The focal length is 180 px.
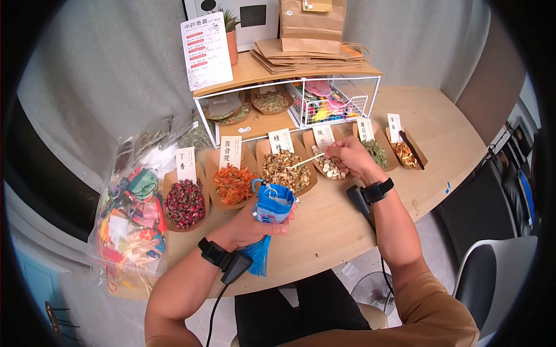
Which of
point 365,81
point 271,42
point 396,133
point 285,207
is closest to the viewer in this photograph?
point 285,207

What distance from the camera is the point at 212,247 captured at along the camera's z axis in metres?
0.280

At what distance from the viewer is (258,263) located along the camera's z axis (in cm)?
32.1

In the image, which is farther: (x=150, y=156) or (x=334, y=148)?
(x=150, y=156)

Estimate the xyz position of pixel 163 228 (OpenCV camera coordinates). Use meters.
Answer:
(-0.267, 0.133, 0.347)

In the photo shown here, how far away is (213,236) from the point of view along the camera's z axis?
11.46 inches

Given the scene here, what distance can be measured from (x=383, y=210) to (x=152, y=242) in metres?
0.504

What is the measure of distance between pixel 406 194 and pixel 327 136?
278mm

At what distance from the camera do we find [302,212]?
381 millimetres

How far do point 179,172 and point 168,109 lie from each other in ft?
0.965

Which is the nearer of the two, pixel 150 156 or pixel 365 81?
pixel 150 156

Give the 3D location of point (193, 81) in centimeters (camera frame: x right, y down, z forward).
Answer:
(-17.8, -20.0, 32.2)

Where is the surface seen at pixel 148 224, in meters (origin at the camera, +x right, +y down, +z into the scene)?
(-0.305, 0.125, 0.334)

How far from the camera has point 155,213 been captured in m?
0.357

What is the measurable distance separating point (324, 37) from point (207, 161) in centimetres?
43.2

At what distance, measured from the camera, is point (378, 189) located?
0.305 metres

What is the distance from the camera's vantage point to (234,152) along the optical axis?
0.442m

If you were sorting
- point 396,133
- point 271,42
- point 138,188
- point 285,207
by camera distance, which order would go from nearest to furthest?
point 285,207
point 138,188
point 271,42
point 396,133

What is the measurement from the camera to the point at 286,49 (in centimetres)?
36.4

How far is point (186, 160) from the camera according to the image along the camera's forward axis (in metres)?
0.412

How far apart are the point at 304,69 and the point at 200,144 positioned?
344 millimetres

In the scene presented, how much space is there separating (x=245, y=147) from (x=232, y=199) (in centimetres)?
14.4
